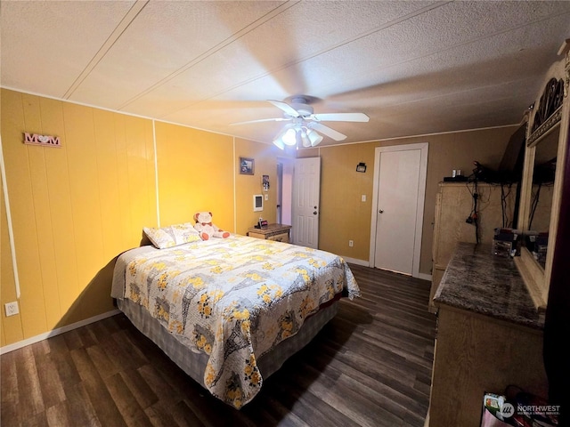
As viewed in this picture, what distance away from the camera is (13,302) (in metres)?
2.05

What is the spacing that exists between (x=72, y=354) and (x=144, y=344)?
57cm

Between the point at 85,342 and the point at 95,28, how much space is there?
8.42 feet

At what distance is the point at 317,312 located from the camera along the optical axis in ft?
6.84

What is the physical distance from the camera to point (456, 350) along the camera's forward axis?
117 cm

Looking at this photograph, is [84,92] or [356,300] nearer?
[84,92]

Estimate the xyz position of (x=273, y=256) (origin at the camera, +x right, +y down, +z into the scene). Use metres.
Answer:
(-0.12, 0.45, 2.37)

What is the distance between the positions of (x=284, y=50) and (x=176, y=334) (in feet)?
6.65

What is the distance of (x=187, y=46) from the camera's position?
1.34m

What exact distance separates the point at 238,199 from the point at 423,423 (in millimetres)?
3409

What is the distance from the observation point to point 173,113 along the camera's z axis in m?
2.66

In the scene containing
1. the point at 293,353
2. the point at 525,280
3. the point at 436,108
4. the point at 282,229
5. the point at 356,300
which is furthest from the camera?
the point at 282,229

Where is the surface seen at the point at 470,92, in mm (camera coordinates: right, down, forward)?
(1568, -1027, 1934)

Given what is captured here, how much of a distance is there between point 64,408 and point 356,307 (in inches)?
106

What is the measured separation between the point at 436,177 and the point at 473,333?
296cm

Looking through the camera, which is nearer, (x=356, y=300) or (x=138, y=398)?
(x=138, y=398)

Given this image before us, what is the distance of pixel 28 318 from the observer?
212cm

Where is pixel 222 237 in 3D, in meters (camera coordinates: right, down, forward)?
(-0.88, 0.34, 3.20)

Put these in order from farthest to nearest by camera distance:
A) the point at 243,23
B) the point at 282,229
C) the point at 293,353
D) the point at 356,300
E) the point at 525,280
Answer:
1. the point at 282,229
2. the point at 356,300
3. the point at 293,353
4. the point at 525,280
5. the point at 243,23

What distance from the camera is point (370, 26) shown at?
116 cm

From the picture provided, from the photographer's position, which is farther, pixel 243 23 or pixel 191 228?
pixel 191 228

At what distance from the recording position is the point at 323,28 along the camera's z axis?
1166mm

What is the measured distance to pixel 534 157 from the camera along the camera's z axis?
1.76 metres
